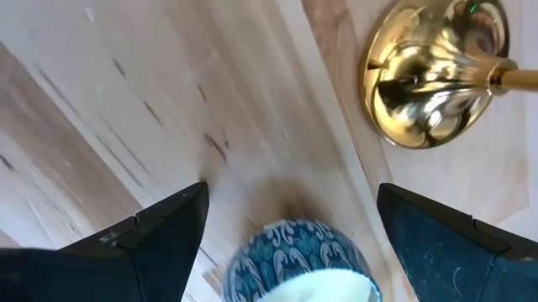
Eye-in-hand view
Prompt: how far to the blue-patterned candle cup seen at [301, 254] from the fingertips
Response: About 2.1 centimetres

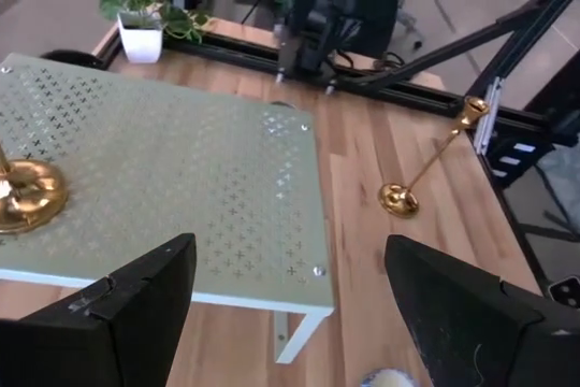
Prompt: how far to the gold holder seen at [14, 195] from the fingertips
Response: About 21.9 centimetres

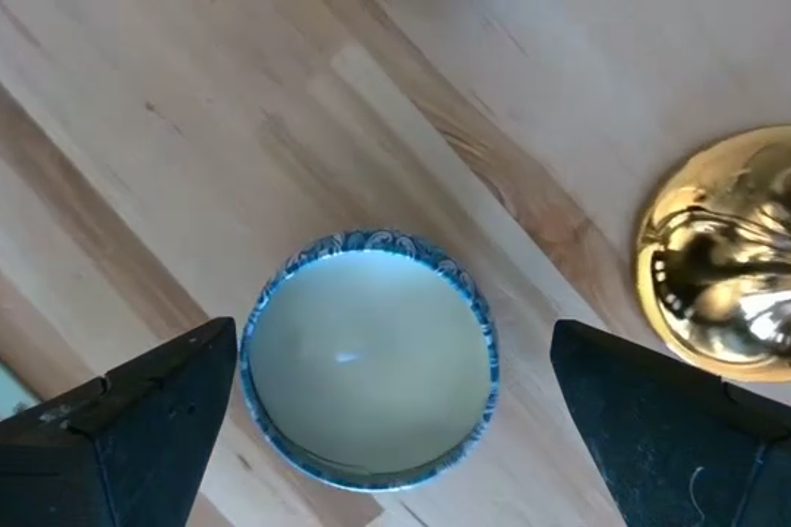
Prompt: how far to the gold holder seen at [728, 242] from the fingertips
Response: About 8.6 centimetres

